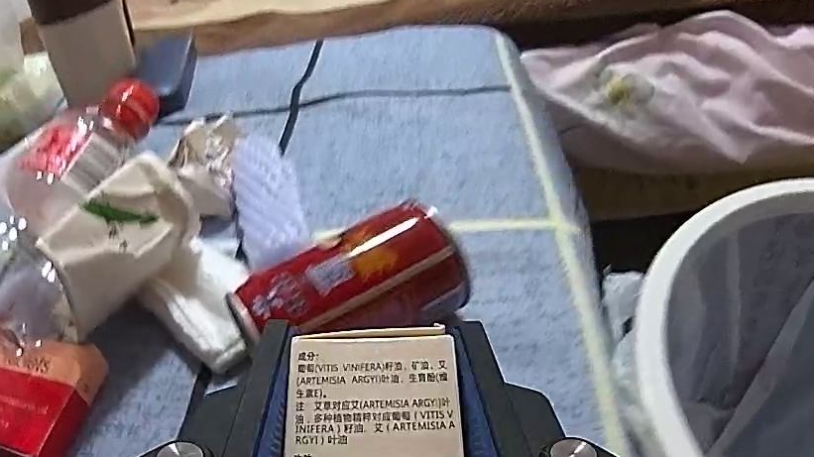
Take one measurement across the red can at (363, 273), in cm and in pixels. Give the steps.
Actual size ≈ 8.6 cm
Endpoints: (232, 300), (461, 254)
Size in the image = √((461 - 232)² + (300 - 254)²) = 234 px
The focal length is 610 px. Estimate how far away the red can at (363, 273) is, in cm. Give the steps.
Distance = focal length × actual size / size in the image = 610 × 8.6 / 234 = 22.4 cm
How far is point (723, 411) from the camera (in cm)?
32.0
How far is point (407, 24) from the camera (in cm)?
63.7
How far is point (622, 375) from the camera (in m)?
0.210
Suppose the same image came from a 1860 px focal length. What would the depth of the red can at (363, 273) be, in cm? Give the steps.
Distance = focal length × actual size / size in the image = 1860 × 8.6 / 234 = 68.4 cm
